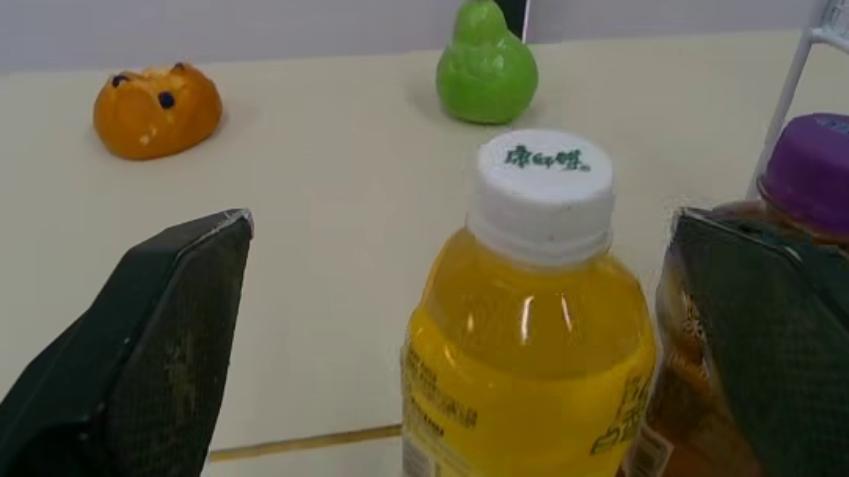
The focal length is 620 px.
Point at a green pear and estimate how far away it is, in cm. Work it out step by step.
Pixel: (485, 68)
Opposite edges: (469, 121), (506, 26)
Apparent span = √((506 − 469)² + (121 − 26)²) = 102 px
Real span ≈ 7.2 cm
Distance = focal length × real span / apparent span = 620 × 7.2 / 102 = 43.8 cm
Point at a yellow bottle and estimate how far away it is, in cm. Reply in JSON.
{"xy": [529, 360], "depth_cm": 12.3}
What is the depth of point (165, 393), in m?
0.066
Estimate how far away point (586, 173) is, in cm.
12.2
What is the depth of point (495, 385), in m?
0.125
